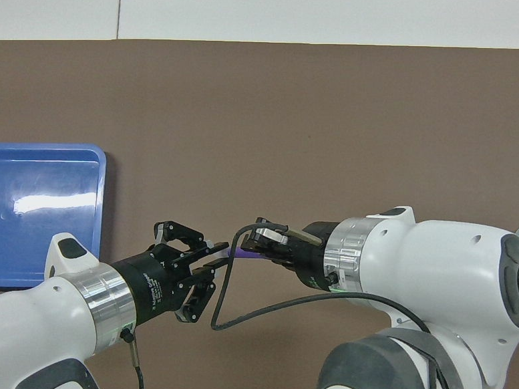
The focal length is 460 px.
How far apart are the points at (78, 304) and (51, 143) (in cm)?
58.3
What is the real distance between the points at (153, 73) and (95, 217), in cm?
31.3
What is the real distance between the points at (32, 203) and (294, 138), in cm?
52.1
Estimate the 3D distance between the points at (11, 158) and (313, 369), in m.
0.709
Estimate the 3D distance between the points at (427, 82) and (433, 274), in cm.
67.3
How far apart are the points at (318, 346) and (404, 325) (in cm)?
49.1
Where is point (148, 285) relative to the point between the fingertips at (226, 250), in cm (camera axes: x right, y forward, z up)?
-5.8, -14.8, -2.8
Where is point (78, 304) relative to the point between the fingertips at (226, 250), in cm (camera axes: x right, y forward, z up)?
-10.1, -21.5, -3.6
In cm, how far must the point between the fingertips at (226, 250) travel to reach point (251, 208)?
25.0
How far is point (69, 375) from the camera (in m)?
0.406
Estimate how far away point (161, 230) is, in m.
0.562
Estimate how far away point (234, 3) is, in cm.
94.2
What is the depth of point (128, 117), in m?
0.901
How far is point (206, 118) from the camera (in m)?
0.909
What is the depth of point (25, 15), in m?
0.938
